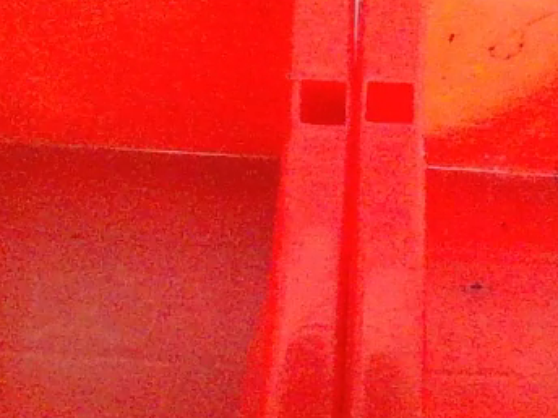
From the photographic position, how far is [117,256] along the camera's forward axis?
164mm

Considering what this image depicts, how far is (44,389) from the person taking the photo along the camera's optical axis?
0.500ft

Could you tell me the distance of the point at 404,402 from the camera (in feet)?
0.263

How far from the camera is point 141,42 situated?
0.433 feet

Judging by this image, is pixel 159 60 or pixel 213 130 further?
pixel 213 130

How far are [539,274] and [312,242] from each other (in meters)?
0.096

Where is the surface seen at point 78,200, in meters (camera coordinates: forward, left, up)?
(0.168, 0.051, 0.002)

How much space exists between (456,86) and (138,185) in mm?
84

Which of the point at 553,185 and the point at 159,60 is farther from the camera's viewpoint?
the point at 553,185

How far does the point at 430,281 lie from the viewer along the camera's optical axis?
16.1 cm

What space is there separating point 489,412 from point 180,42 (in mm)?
110

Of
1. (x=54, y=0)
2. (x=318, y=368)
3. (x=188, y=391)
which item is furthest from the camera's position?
(x=188, y=391)

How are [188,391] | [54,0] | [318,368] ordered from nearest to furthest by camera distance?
[318,368]
[54,0]
[188,391]

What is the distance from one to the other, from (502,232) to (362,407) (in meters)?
0.100

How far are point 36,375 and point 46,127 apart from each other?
2.40 inches

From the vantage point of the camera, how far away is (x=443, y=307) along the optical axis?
0.519 ft

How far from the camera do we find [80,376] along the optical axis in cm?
15.3

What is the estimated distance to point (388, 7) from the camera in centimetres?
10.3

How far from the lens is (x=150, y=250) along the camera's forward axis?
0.164m

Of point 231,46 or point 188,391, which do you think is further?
point 188,391

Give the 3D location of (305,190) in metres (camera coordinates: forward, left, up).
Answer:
(0.093, -0.004, 0.003)

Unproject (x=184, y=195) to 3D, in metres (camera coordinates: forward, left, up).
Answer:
(0.169, 0.024, 0.003)

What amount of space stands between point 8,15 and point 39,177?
0.053 metres
